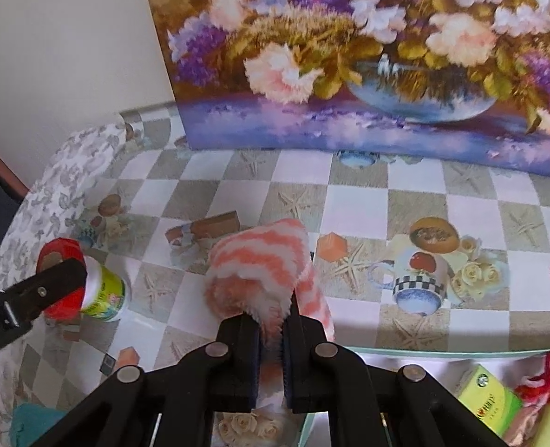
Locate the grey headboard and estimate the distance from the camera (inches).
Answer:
Not in the image
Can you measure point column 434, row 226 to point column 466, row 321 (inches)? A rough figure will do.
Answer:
4
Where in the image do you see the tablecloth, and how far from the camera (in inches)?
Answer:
column 470, row 188, 10 inches
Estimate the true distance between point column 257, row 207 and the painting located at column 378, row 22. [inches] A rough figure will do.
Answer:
9
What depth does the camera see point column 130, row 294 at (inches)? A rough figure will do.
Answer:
12
